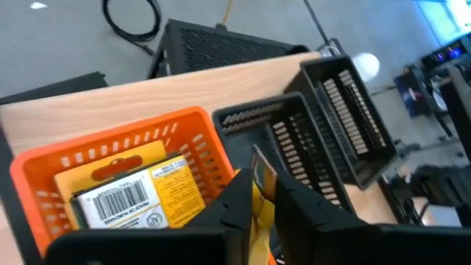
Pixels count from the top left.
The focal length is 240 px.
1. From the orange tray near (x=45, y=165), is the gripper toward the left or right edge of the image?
Right.
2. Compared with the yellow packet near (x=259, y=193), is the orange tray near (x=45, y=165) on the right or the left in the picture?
Left.
